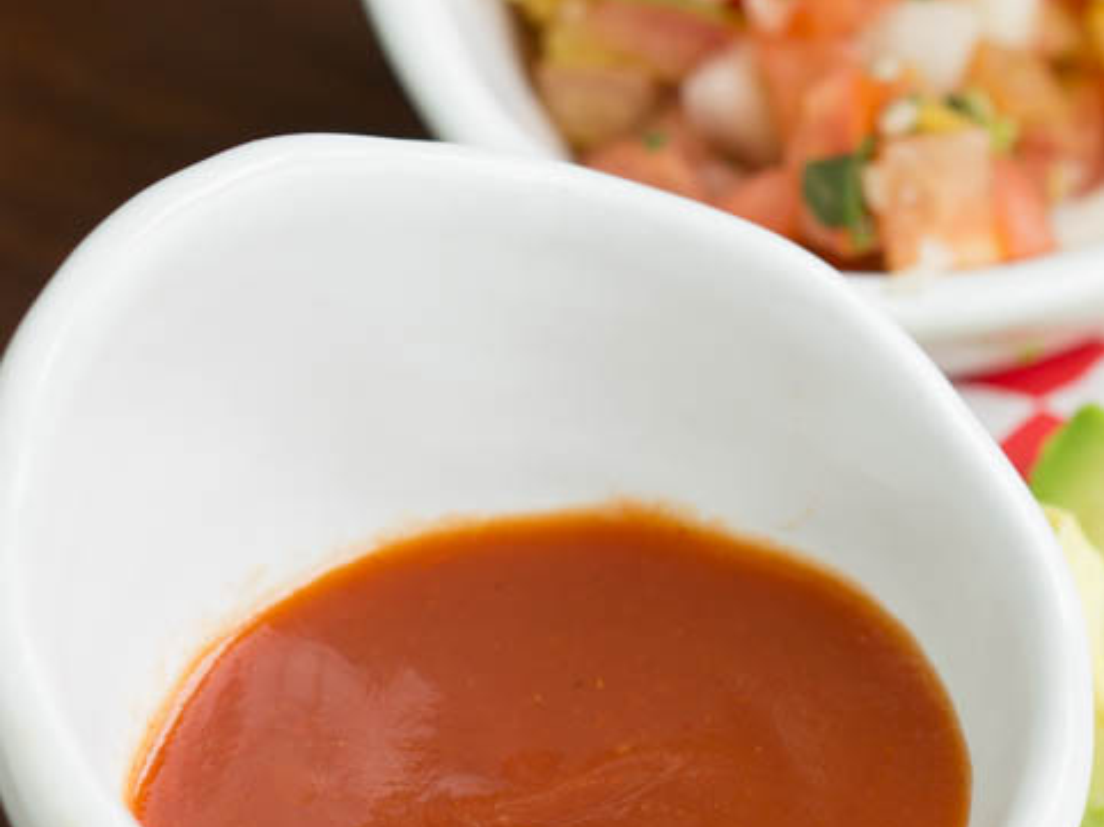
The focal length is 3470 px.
### Please tell me the depth of the red enchilada sauce at (573, 784) as seen from the camera. Use centimetres. Number only.
32.5

